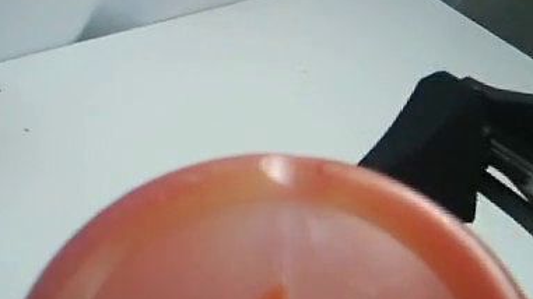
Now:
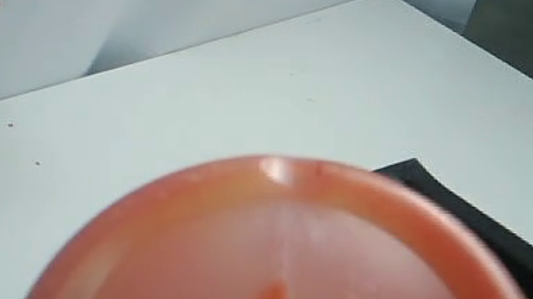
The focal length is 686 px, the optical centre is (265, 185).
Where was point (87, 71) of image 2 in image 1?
[77, 38]
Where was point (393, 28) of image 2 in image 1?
[389, 1]
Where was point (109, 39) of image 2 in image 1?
[100, 5]
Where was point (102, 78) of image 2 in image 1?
[93, 46]
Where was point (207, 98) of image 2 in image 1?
[200, 68]
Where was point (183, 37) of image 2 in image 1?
[176, 5]
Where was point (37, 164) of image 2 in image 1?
[25, 130]
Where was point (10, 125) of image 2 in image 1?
out of view
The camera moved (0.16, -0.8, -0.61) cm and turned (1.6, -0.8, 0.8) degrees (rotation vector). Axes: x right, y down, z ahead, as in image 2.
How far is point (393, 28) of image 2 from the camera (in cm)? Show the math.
In image 1: (389, 1)
Lens distortion: small
With the camera's turn undone = (389, 1) rotated by (-1.6, 0.8, -0.8) degrees = (396, 19)
Disparity in y = 19 - 28 = -9 px, too small to triangulate
Depth by eye: about 84.3 cm
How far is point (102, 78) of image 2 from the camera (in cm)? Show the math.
In image 1: (93, 46)
Lens distortion: small
With the camera's turn undone = (93, 46) rotated by (-1.6, 0.8, -0.8) degrees = (102, 69)
Disparity in y = 69 - 78 = -9 px, too small to triangulate
Depth by eye: about 65.0 cm
